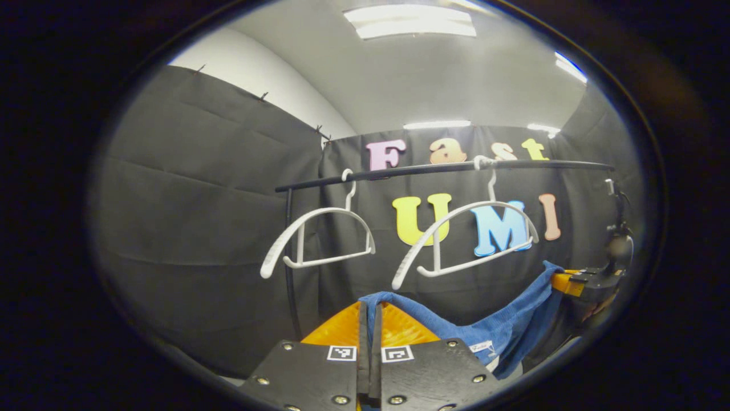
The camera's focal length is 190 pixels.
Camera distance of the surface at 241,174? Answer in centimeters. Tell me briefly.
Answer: Along the camera's viewing axis, the surface at 241,174 is 81 centimeters out.
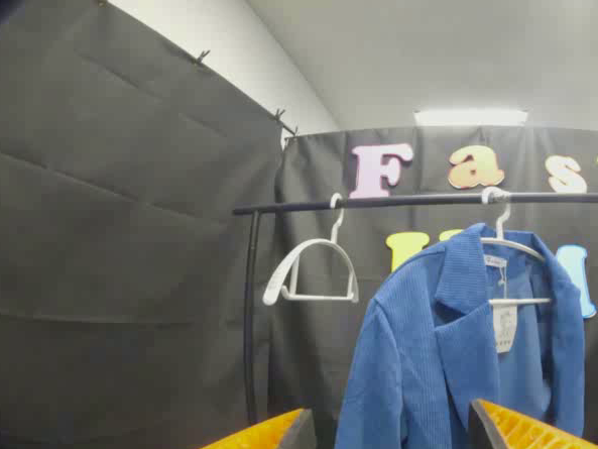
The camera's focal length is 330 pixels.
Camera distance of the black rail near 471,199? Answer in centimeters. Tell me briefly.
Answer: Along the camera's viewing axis, the black rail near 471,199 is 49 centimeters out.
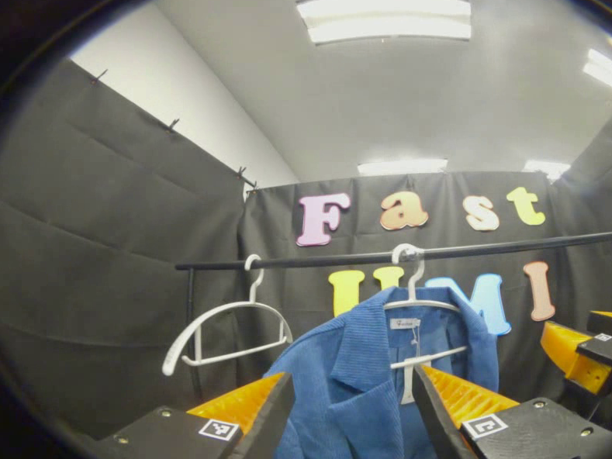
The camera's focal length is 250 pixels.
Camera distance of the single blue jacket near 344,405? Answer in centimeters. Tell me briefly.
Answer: Along the camera's viewing axis, the single blue jacket near 344,405 is 23 centimeters out.
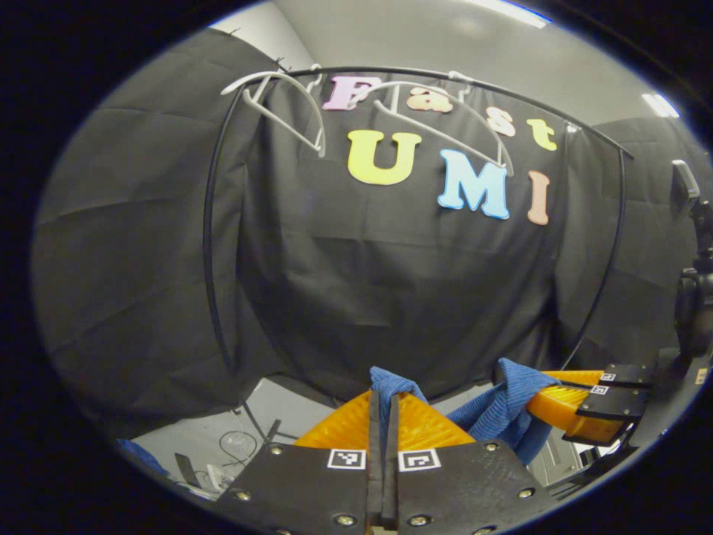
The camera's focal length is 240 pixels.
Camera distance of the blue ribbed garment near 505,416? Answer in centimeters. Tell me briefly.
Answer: Along the camera's viewing axis, the blue ribbed garment near 505,416 is 10 centimeters out.
